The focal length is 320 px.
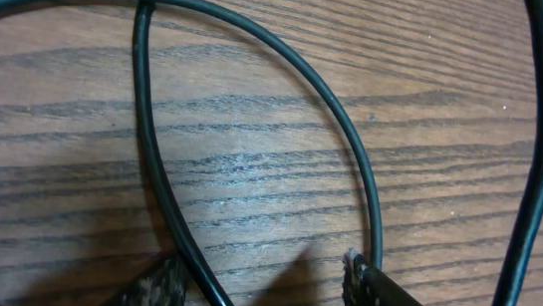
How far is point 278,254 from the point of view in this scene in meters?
0.109

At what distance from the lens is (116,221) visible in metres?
0.095

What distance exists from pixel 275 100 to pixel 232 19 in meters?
0.033

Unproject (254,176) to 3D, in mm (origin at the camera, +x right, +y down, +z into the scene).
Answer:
(-6, 8, 111)

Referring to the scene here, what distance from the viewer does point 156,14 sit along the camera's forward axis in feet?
0.364

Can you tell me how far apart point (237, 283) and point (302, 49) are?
89 mm

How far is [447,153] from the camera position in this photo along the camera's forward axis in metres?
0.141

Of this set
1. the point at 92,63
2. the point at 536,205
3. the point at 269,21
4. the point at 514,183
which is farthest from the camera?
the point at 514,183

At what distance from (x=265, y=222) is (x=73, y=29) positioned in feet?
0.287

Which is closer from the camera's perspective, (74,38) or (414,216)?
(74,38)

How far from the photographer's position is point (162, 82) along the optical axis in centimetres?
10.7

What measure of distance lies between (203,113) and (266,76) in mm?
28

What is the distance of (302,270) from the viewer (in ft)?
0.362

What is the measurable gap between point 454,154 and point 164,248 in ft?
0.408

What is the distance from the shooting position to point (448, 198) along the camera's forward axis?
0.447ft

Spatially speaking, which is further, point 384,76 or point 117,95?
point 384,76

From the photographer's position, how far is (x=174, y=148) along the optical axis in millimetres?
104

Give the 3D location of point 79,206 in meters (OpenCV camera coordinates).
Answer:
(-0.056, 0.016, 0.093)

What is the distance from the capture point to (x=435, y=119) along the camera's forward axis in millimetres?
142

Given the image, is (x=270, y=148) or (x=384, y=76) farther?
(x=384, y=76)

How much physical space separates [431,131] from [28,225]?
149mm

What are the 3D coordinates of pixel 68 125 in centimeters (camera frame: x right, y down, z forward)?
(-6.1, -0.8, 9.6)

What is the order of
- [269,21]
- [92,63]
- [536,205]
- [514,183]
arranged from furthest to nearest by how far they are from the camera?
[514,183] > [269,21] > [92,63] > [536,205]
